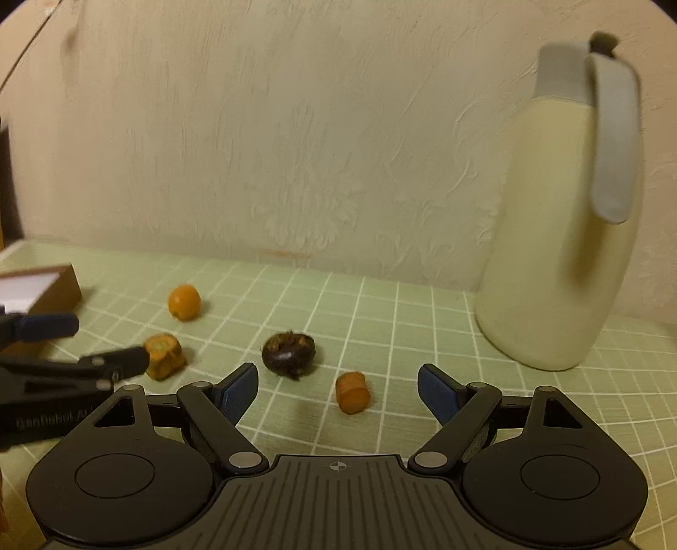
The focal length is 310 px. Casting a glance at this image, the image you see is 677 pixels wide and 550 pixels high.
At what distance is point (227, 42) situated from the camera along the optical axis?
260mm

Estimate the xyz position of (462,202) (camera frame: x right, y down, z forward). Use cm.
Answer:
(13.2, -9.6, 31.1)

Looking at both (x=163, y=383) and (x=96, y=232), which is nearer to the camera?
(x=163, y=383)

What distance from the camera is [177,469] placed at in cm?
4.9

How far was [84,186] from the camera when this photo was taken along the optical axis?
0.394m

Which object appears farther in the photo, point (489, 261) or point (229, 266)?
point (229, 266)

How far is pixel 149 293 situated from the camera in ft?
1.016

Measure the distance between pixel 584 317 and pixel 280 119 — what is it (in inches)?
13.67

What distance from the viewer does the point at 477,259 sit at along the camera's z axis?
0.338 meters

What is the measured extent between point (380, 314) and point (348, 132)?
190 millimetres

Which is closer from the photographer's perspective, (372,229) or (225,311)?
(225,311)

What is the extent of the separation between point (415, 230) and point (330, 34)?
23.7 centimetres

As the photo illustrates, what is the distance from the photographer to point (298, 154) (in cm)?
32.2

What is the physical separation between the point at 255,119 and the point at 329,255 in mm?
184

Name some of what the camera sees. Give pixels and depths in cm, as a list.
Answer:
- dark round fruit (289, 348): 22.1 cm

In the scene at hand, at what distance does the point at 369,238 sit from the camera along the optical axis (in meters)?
0.355

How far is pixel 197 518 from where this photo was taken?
39 millimetres

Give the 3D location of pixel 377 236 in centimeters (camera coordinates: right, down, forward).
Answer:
(4.4, -6.3, 35.2)
